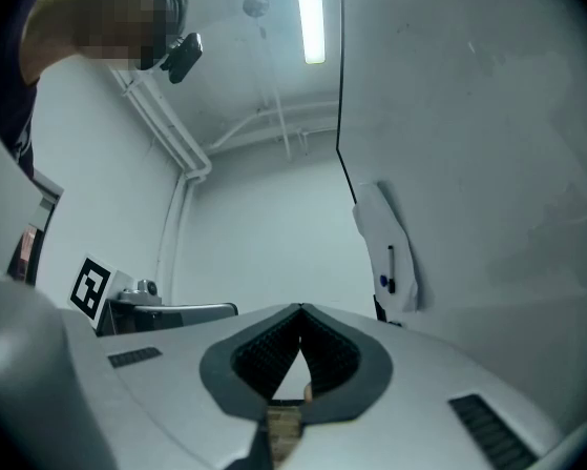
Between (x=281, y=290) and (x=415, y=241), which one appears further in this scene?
(x=281, y=290)

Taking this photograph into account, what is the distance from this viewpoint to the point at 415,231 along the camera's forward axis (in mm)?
216

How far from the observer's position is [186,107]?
5.463 ft

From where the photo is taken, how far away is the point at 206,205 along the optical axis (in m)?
2.072

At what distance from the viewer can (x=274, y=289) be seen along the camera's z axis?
1.530m

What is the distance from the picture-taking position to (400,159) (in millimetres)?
212

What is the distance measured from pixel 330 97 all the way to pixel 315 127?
569 mm

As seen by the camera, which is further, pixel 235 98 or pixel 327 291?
pixel 235 98

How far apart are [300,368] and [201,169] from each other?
2505mm

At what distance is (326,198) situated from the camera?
1.866 m

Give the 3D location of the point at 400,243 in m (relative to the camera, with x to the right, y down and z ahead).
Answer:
(0.196, 0.017, 0.258)

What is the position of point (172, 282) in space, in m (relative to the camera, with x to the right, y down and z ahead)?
(-1.333, 0.536, 1.503)

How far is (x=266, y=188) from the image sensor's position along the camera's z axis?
2.043 metres

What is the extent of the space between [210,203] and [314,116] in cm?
195.4

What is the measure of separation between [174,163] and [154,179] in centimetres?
44.9

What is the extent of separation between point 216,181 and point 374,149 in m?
2.456

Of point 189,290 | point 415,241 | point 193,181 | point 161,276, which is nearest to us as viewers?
point 415,241

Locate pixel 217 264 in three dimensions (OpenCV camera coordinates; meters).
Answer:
(-0.852, 0.337, 1.701)

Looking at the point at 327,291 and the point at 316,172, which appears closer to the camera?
the point at 327,291

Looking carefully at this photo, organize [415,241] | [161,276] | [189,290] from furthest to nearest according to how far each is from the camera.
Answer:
[189,290] → [161,276] → [415,241]

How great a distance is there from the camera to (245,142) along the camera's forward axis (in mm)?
2213

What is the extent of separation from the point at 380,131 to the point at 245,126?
2.547 meters

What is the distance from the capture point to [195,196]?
7.091ft
